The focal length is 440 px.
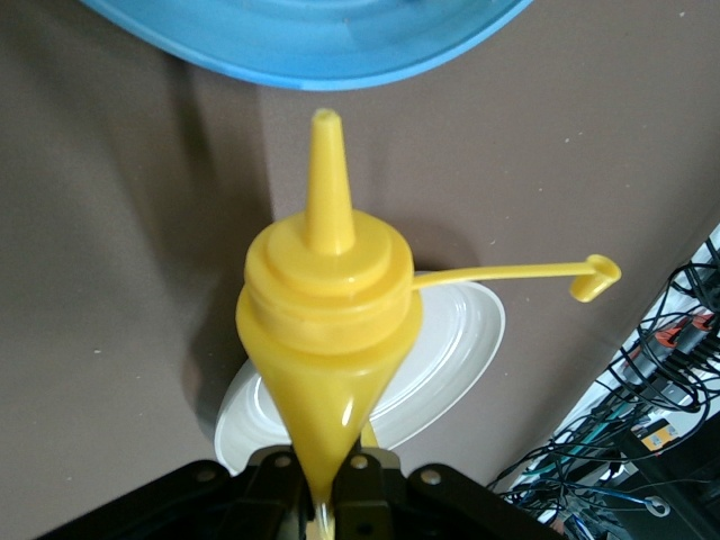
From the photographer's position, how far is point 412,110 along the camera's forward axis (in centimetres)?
18.4

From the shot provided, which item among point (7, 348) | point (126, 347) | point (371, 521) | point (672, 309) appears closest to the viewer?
point (371, 521)

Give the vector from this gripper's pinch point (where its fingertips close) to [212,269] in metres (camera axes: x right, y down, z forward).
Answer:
(-0.056, -0.061, 0.029)

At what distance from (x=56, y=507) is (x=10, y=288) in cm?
17.5

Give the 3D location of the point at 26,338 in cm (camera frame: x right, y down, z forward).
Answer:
(-13.6, 2.7, 17.4)

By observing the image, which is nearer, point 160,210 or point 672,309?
point 160,210

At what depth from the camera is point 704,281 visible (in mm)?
492

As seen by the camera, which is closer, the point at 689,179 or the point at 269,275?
the point at 269,275

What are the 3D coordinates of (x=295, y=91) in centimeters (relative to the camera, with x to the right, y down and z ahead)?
(-2.4, -6.5, 15.7)

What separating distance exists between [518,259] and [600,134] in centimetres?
9.3

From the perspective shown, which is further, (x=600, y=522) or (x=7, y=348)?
(x=600, y=522)

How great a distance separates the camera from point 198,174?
0.530 feet

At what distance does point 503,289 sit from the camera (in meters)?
0.322

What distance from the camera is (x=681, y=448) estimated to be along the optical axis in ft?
2.404

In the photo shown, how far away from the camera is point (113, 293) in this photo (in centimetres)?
17.8

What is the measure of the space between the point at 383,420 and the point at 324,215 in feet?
0.948

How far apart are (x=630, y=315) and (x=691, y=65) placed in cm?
32.4

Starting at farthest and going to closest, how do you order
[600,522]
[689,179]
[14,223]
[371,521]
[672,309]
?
1. [600,522]
2. [672,309]
3. [689,179]
4. [14,223]
5. [371,521]

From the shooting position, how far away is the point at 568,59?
0.204m

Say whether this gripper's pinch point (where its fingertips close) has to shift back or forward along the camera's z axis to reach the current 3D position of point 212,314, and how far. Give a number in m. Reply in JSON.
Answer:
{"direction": "forward", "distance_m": 0.045}

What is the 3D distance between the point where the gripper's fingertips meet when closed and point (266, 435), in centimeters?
14.2

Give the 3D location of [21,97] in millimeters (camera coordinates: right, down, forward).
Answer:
(-97, -50, 123)

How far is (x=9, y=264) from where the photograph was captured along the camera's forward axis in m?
0.152

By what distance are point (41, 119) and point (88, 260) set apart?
0.180 feet

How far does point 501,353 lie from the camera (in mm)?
399

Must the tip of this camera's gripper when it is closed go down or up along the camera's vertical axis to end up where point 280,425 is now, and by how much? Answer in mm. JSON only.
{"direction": "down", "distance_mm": 42}

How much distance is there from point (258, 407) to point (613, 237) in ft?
0.981
